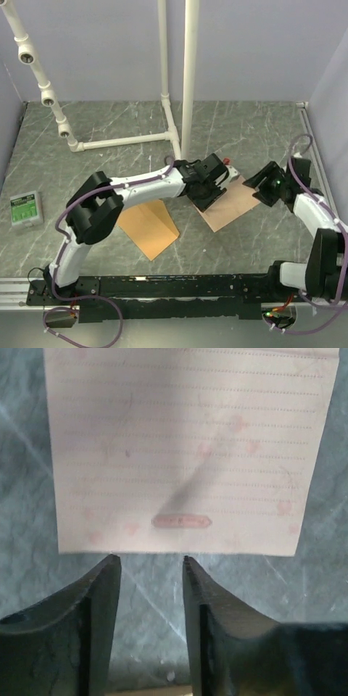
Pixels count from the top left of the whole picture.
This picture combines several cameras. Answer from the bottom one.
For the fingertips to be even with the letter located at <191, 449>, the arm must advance 55 mm.
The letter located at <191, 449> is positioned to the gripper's right.
